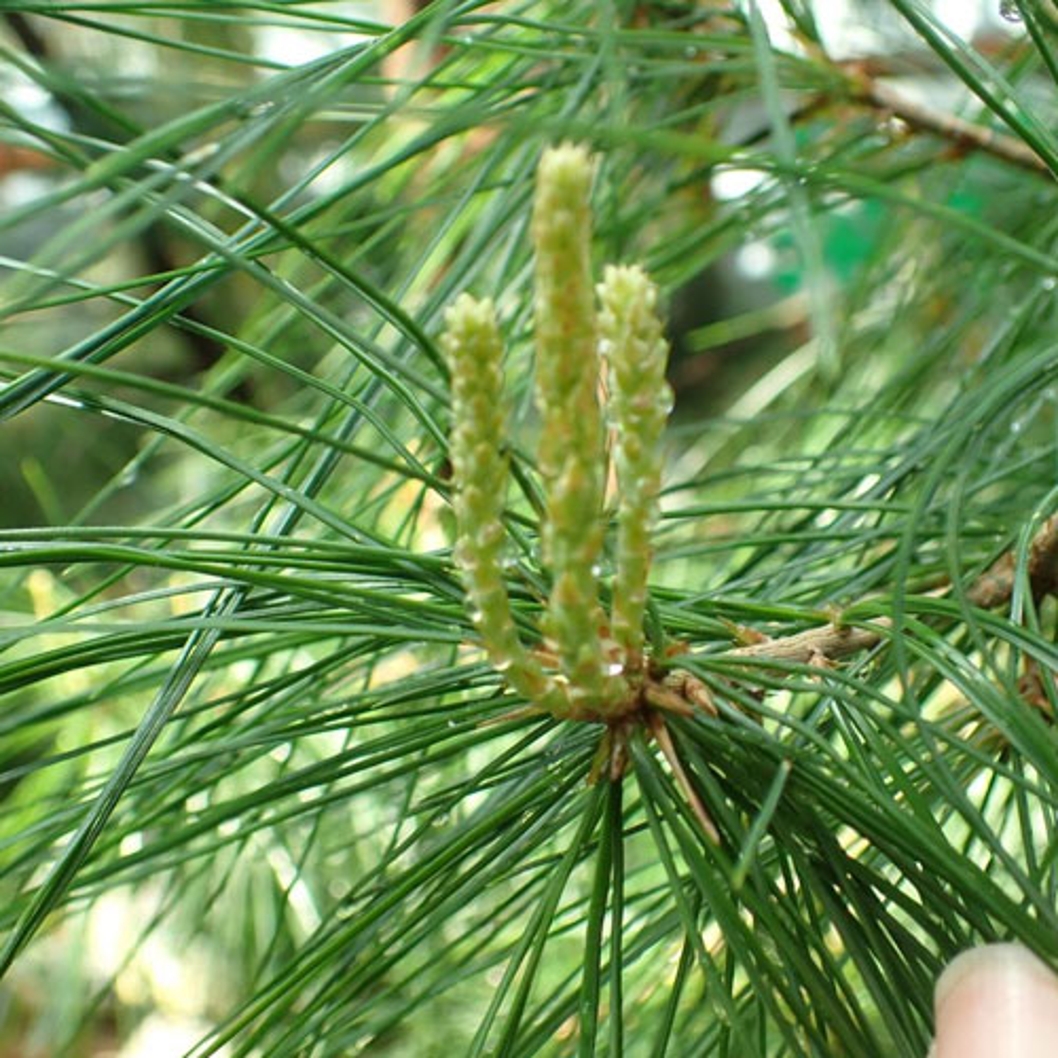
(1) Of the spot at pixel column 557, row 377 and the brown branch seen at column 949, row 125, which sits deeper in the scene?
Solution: The brown branch seen at column 949, row 125
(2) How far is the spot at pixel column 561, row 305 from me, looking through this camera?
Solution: Around 18.7 centimetres
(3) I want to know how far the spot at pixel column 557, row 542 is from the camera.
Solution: Around 19.8 centimetres
